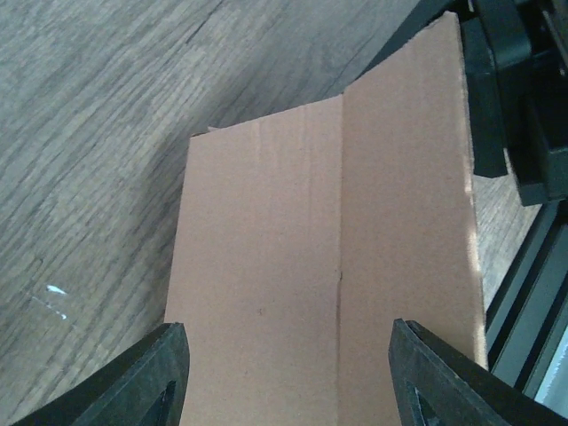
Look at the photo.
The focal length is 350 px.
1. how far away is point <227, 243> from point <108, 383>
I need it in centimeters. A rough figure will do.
10 centimeters
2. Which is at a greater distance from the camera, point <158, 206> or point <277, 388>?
point <158, 206>
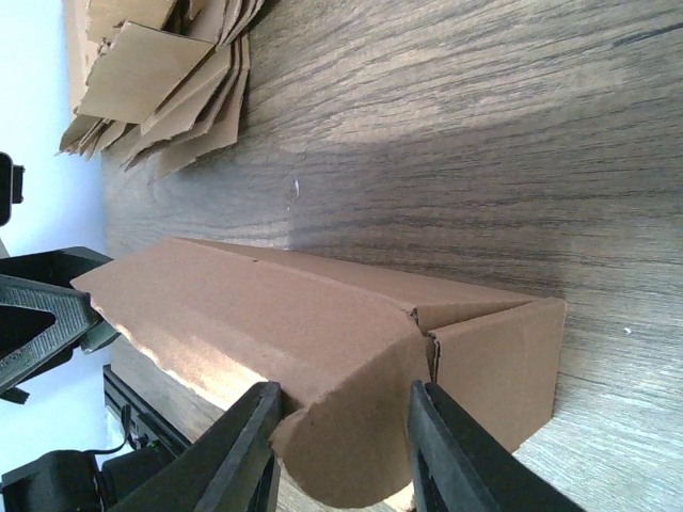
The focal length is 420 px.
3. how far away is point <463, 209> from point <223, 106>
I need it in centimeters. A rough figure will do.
22 centimeters
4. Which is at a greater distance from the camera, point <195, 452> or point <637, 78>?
point <637, 78>
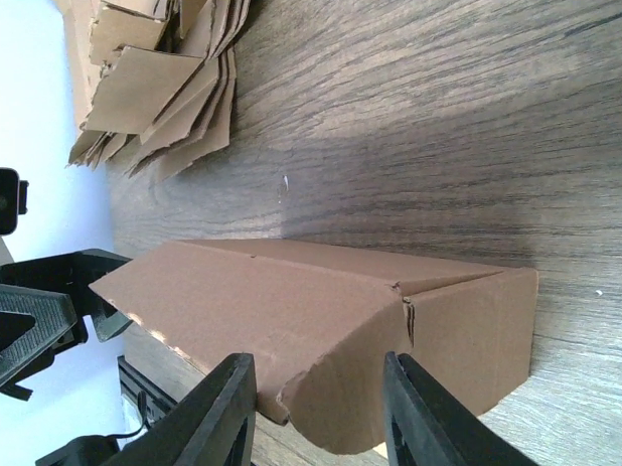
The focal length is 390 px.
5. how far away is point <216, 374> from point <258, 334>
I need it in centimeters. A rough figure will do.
3 centimeters
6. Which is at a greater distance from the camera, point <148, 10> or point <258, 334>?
point <148, 10>
